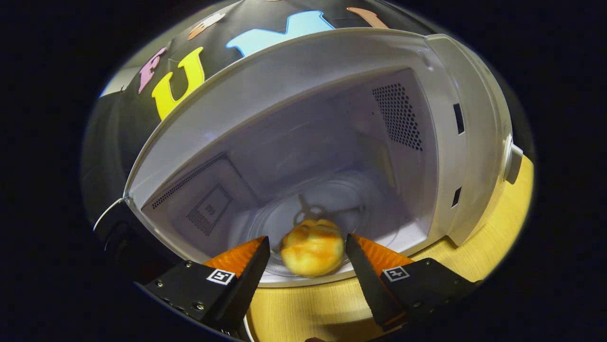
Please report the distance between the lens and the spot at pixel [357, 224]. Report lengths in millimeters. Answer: roughly 192 mm
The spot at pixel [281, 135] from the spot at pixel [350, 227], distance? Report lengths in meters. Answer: roughly 0.241 m
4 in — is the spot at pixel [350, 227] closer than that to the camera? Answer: no
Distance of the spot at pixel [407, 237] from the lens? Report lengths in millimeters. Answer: roughly 136 mm
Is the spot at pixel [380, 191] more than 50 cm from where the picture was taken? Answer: no
